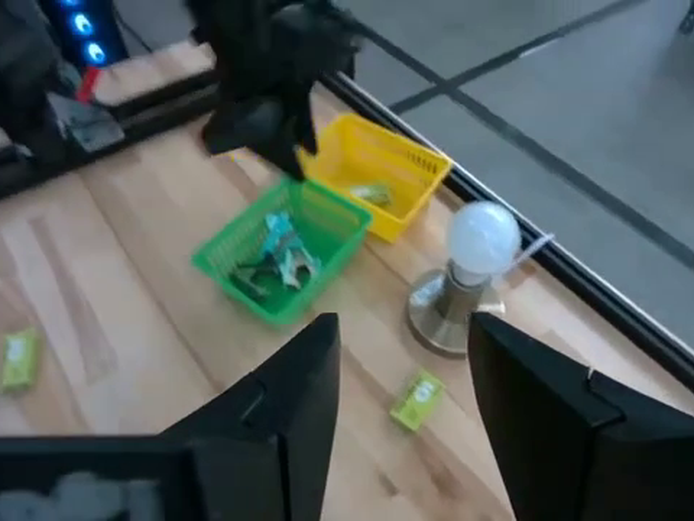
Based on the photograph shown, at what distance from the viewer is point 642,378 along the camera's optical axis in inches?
17.25

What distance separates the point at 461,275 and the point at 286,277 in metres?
0.181

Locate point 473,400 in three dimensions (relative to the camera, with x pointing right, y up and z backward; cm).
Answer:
(11.7, -12.9, -42.8)

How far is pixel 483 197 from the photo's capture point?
55.7 cm

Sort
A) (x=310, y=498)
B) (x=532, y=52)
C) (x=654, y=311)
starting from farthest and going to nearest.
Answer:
(x=532, y=52), (x=654, y=311), (x=310, y=498)

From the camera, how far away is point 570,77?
2.318 meters

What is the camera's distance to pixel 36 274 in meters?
0.508

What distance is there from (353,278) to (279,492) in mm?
448

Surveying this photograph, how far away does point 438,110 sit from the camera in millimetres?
2143

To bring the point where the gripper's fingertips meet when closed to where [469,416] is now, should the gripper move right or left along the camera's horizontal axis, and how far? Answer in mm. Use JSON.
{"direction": "right", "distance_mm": 95}

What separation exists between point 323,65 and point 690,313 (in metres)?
1.701

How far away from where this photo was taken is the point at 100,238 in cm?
53.6

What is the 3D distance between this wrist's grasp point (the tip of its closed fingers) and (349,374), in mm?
347

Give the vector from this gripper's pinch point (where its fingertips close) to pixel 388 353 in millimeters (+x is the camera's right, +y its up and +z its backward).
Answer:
(24, -72, -347)

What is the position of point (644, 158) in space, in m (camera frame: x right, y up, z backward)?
(1.299, 0.446, -1.978)

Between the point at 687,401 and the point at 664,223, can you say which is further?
the point at 664,223

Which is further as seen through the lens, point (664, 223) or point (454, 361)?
point (664, 223)

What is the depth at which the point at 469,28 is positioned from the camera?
2566mm

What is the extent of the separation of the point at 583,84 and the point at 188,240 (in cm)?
238.0

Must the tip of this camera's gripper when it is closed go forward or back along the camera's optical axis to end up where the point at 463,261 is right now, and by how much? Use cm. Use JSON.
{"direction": "forward", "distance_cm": 26.7}

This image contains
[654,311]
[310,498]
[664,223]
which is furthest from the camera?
[664,223]

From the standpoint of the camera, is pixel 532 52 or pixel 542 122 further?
pixel 532 52

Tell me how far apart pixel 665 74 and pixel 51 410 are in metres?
2.932

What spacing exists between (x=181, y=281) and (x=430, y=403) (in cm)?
28.3

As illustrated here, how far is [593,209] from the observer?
5.941 feet

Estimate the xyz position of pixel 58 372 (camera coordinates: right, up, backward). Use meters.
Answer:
(-0.266, -0.104, -0.445)

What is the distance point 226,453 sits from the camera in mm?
44
